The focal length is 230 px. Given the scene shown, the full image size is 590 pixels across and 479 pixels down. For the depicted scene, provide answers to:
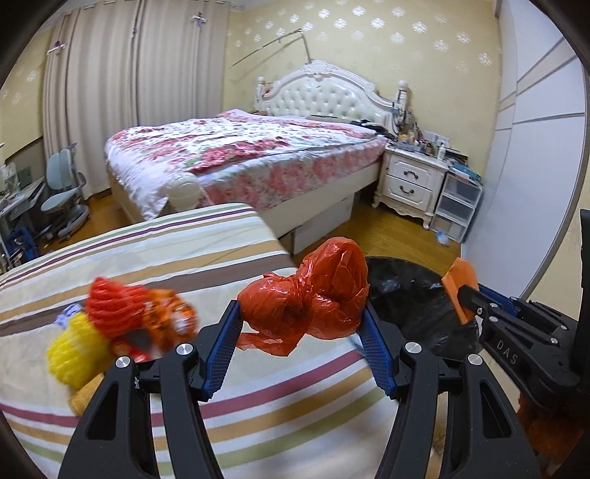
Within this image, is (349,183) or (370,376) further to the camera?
(349,183)

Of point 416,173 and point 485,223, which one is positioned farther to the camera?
point 416,173

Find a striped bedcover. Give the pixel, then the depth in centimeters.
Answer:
(155, 258), 25.6 centimeters

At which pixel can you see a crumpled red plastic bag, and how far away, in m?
(313, 295), 0.104 m

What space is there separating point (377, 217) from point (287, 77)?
1.961m

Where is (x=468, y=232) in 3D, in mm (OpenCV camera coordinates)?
(1396, -124, 1470)

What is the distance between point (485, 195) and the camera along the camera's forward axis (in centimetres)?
122.0

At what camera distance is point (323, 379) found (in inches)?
6.28

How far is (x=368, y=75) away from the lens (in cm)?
167.5

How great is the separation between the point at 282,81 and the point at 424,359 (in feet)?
9.655

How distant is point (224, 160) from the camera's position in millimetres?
640

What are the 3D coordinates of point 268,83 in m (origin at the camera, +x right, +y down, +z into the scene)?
(-0.384, -2.131, 2.361)

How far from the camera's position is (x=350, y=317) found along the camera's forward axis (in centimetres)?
10.2

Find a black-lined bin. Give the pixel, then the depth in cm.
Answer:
(406, 295), 39.4 cm

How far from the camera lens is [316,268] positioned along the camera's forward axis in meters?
0.105

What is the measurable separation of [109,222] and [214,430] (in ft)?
6.962

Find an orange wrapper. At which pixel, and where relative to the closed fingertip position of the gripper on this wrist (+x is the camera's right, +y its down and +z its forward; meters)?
[457,275], offset (0.145, -0.010, 0.037)

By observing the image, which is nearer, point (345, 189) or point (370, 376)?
point (370, 376)

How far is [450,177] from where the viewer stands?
1404 millimetres

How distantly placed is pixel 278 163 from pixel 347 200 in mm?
824

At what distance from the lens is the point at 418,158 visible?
1447 millimetres
